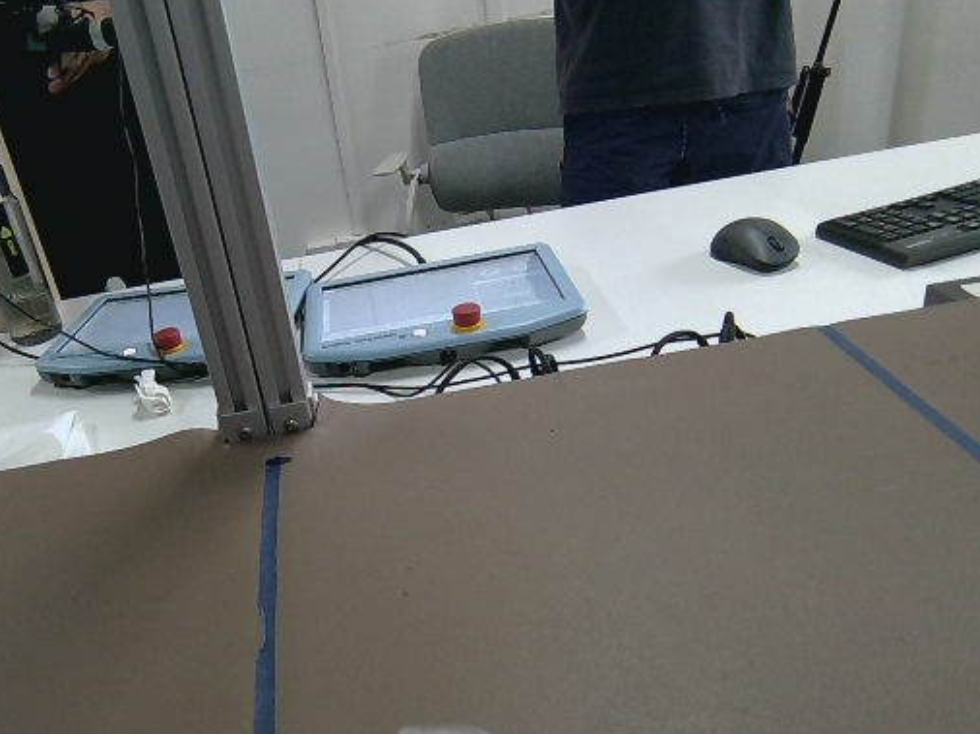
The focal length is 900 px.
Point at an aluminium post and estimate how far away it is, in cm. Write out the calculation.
Location: (219, 212)
Endpoints: (170, 222), (264, 199)
Apparent size = √((264 − 170)² + (222 − 199)²) = 97 px
Actual size ≈ 5.9 cm
Distance = focal length × actual size ÷ apparent size = 900 × 5.9 ÷ 97 = 54.7 cm
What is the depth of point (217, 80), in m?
0.508
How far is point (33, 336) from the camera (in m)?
1.160
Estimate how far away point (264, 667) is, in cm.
44.2
